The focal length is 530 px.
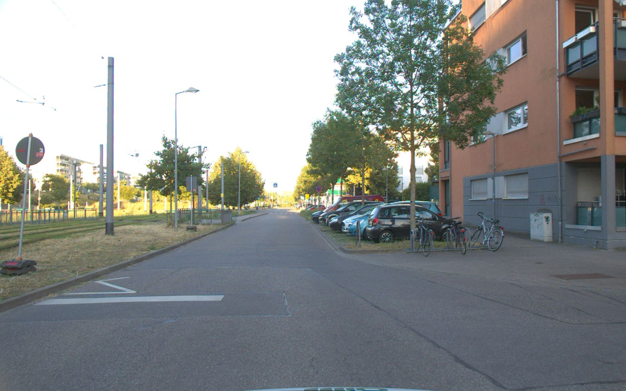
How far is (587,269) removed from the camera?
41.2 feet

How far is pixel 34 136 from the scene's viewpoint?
36.7 feet

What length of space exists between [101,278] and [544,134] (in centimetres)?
1648

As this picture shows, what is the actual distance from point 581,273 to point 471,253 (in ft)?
13.8

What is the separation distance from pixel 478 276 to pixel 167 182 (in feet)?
75.9

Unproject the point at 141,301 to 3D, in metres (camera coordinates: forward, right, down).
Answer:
(8.51, -2.86, 1.68)

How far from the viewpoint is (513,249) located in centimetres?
1679

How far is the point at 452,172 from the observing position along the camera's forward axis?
31.7 m

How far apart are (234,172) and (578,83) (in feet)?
202

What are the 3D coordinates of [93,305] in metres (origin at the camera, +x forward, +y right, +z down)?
(8.18, -3.49, 1.68)

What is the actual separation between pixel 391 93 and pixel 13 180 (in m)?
76.6

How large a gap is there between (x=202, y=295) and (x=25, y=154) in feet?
17.5

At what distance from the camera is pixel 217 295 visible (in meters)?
9.07

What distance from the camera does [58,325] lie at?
22.5 ft

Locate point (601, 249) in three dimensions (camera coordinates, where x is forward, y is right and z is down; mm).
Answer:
(16239, 8733, 1679)

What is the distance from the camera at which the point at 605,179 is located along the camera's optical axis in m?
16.3

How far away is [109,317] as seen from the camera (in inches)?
288

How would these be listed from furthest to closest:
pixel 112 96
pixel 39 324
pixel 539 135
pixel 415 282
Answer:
pixel 112 96 > pixel 539 135 > pixel 415 282 > pixel 39 324

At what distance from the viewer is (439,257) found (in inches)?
610

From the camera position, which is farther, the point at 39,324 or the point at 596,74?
the point at 596,74

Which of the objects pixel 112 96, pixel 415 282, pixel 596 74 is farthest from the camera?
pixel 112 96

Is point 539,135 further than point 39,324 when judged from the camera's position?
Yes

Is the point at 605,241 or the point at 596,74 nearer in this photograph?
the point at 605,241
